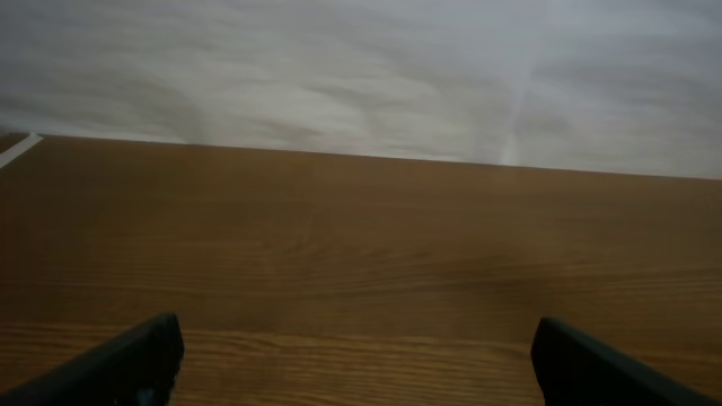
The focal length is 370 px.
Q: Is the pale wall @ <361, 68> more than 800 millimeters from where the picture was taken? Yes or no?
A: No
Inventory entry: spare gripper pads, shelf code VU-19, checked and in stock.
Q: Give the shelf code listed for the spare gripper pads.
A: VU-19
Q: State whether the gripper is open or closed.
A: Open
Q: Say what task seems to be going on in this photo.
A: No clear task; nothing being handled
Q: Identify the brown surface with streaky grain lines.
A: It is a wooden surface, likely a tabletop.
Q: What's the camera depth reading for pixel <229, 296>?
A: That's 335 millimeters.
